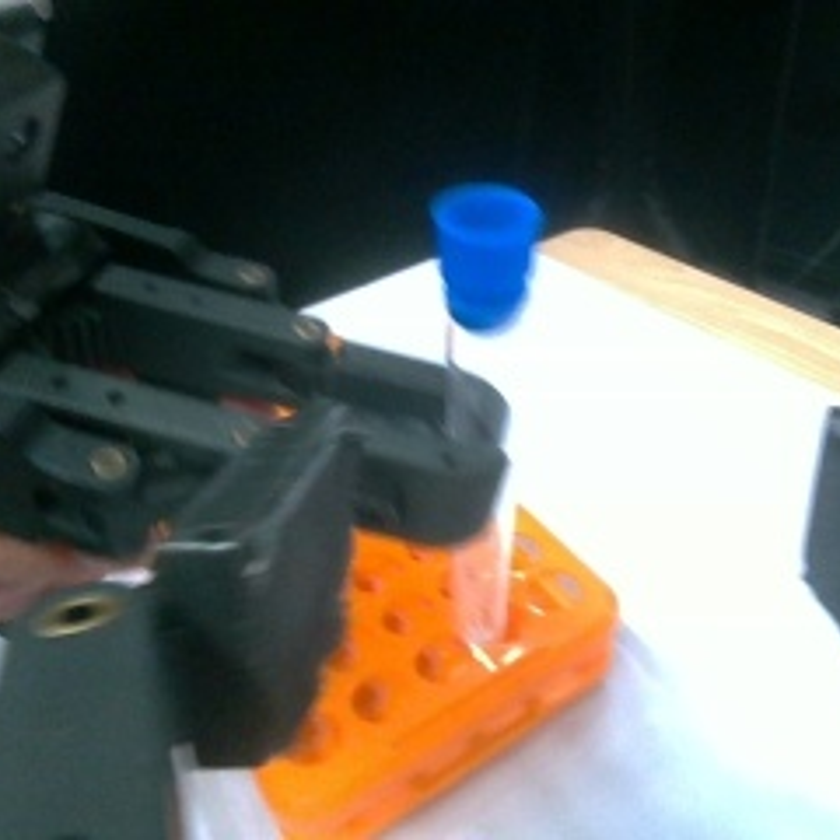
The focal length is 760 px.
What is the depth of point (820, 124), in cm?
135.2
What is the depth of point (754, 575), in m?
0.321
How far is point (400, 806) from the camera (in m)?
0.232
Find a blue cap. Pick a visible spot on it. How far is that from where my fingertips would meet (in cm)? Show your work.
Where the fingertips would meet: at (566, 463), depth ≈ 11.2 cm
Blue cap: at (484, 215), depth ≈ 11.7 cm
Ahead = object depth − fingertip depth = 11.7 − 11.2 = 0.5 cm
Right of the fingertips ≈ -1.2 cm
Down from the fingertips ≈ -3.8 cm
Total distance = √(ahead² + right² + down²) = √(0.5² + (-1.2)² + (-3.8)²) = 4.0 cm
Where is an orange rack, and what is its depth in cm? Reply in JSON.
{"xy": [428, 705], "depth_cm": 22.7}
